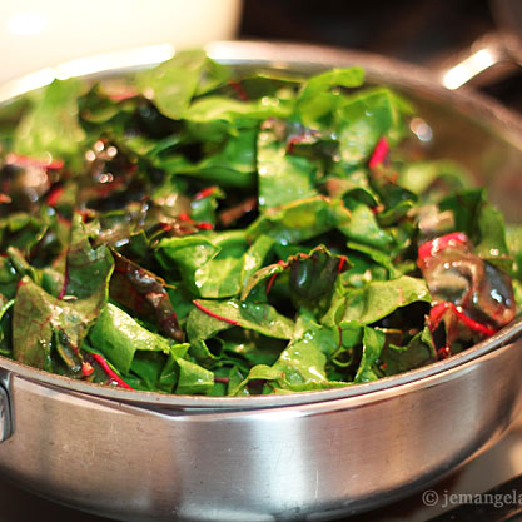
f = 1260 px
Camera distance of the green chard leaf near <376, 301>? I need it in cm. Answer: The depth is 43 cm.
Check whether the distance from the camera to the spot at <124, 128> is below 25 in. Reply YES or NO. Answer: YES
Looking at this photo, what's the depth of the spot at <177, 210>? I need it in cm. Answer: It's roughly 46 cm from the lens.
